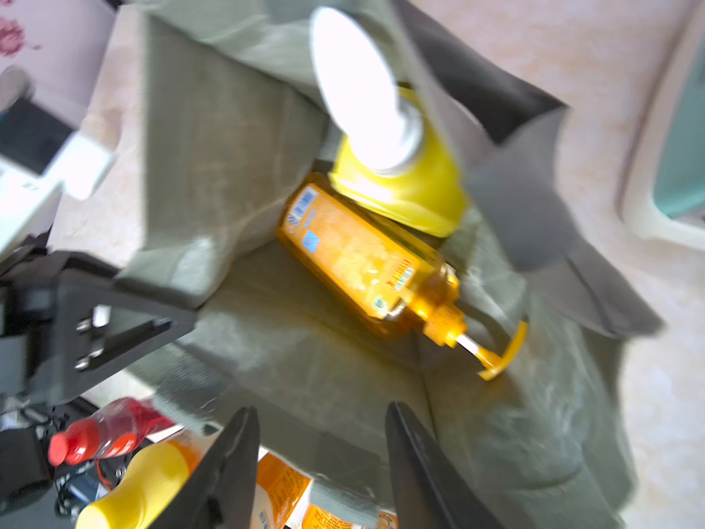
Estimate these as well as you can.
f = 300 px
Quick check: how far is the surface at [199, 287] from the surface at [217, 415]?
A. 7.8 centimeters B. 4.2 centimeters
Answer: A
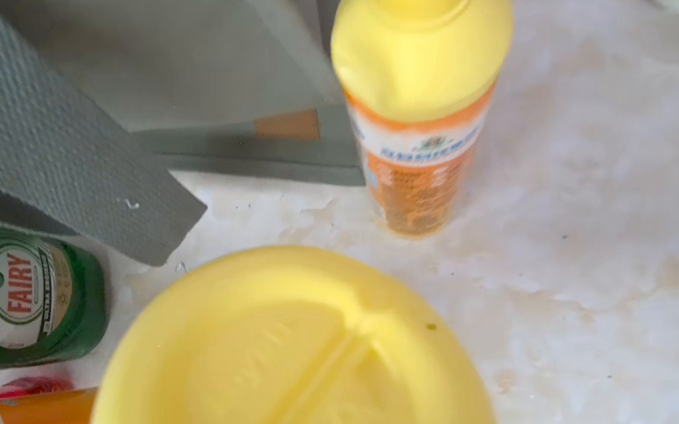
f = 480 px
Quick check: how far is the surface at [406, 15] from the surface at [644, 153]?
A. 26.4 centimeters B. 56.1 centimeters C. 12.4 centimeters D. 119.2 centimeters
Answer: A
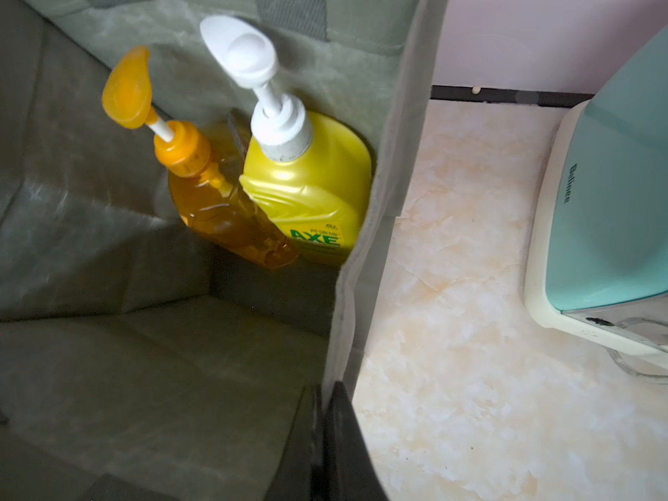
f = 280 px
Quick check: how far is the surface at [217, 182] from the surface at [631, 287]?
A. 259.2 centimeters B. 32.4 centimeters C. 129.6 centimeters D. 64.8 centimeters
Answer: B
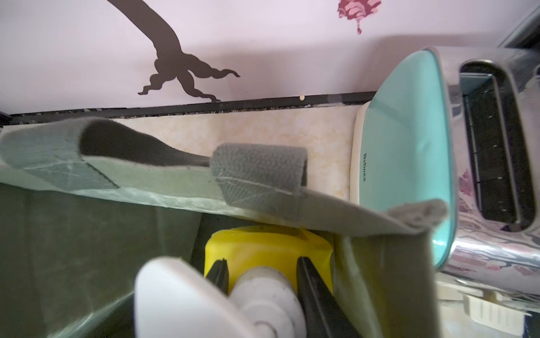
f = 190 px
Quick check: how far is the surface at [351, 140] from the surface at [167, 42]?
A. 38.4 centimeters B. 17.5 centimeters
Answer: A
